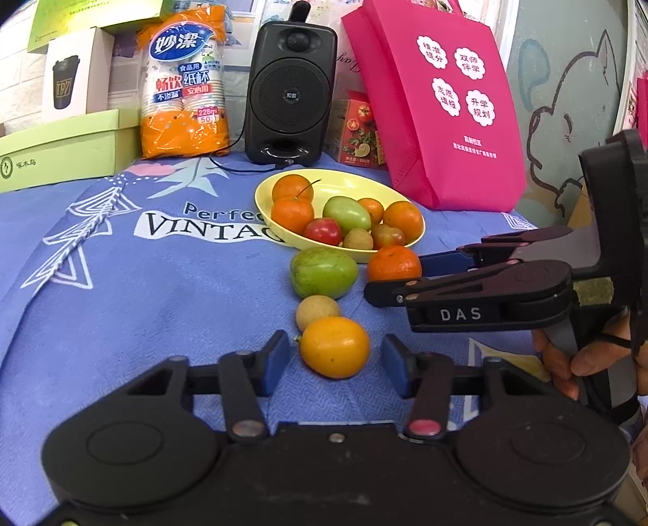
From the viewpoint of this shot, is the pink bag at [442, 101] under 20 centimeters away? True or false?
false
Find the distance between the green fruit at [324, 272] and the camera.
19.4 centimeters
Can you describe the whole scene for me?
A black gripper reaches over a surface covered with a blue cloth, where several fruits sit in front of a bowl holding more fruit. Behind them are boxes, a packet, a black speaker and a bright pink bag. On the right, a hand holds another black gripper device.
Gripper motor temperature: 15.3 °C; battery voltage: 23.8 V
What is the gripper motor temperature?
15.3 °C
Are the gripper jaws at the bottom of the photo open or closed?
The jaws are open, with a gap between them.
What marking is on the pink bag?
It has four white flower-like shapes with characters in them, and small white lettering below.
